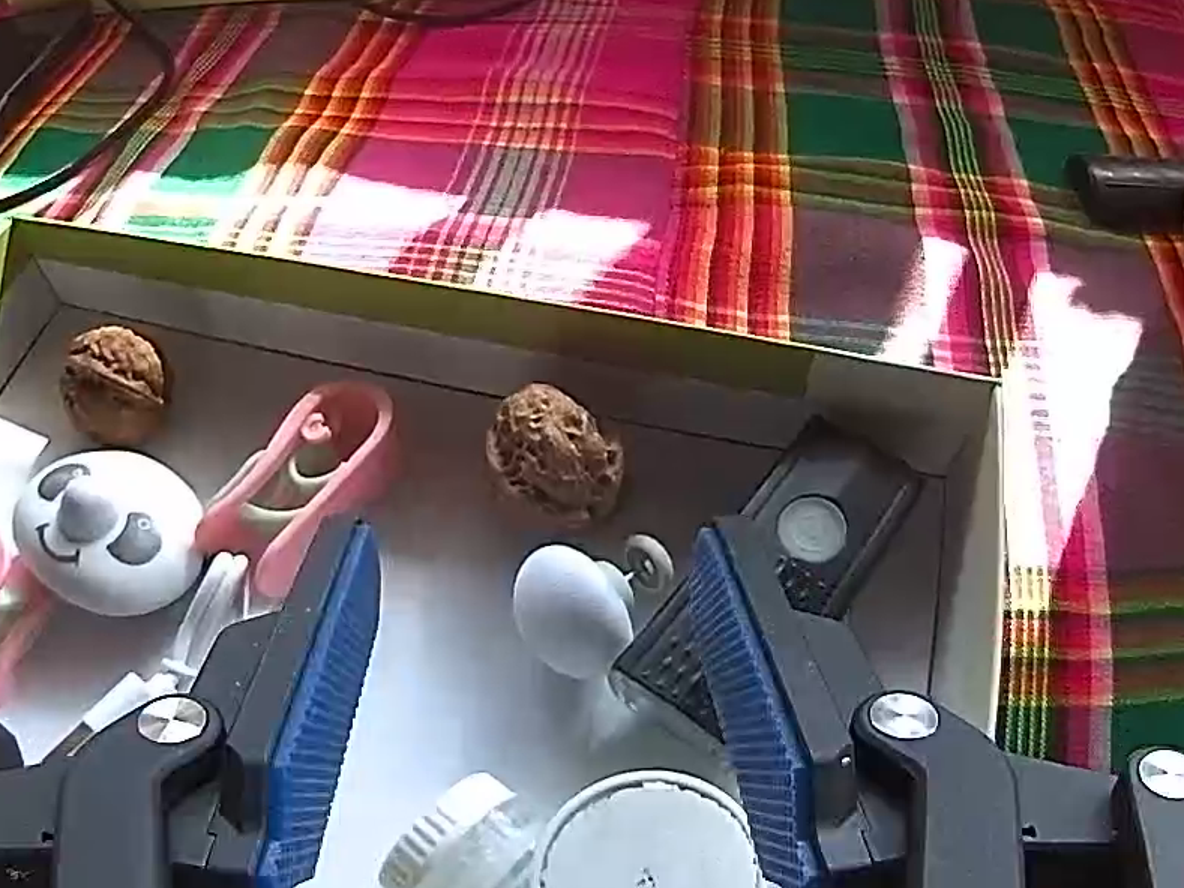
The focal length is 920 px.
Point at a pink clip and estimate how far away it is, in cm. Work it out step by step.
Location: (327, 458)
Edges: (244, 554), (387, 393)
Size in the image = sqrt((387 - 244)^2 + (554 - 393)^2) = 215 px
True size: about 4.5 cm
Distance from the camera = focal length * true size / size in the image = 920 * 4.5 / 215 = 19.3 cm
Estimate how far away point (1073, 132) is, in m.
0.264
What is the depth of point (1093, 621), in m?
0.160
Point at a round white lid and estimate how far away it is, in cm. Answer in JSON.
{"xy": [646, 870], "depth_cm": 11.3}
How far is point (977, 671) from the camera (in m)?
0.132
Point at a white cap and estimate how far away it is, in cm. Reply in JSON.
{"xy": [477, 797], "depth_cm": 13.0}
